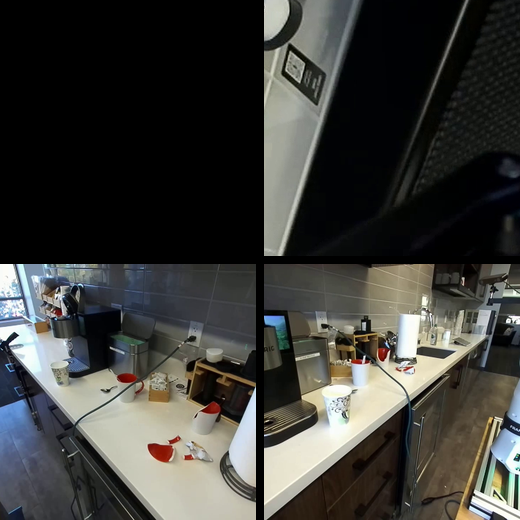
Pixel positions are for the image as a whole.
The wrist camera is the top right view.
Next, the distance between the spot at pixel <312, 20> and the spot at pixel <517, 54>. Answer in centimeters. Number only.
55.8
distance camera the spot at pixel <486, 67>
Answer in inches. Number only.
10.7
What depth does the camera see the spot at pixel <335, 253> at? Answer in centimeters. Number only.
10.2
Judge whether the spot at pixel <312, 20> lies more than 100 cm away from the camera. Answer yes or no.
no
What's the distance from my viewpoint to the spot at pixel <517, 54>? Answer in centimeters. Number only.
28.8
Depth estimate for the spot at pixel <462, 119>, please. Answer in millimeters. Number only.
285
